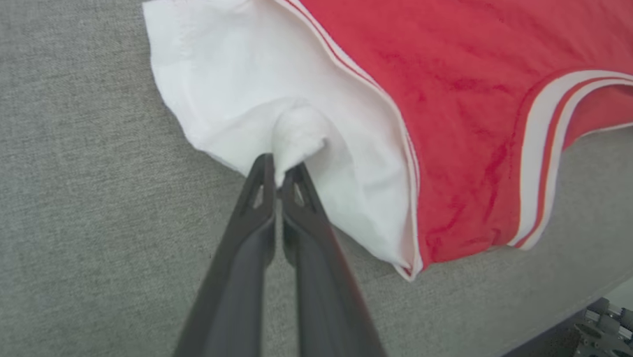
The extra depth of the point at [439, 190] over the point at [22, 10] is 5.7 centimetres.
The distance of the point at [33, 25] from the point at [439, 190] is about 19.0 centimetres.
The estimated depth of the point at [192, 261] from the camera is 13.1 centimetres.
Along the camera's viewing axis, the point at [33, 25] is 11.4 centimetres out.
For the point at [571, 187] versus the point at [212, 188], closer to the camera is the point at [212, 188].
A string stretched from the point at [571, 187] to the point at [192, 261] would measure 21.0 centimetres.
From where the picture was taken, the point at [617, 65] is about 22.1 centimetres away.
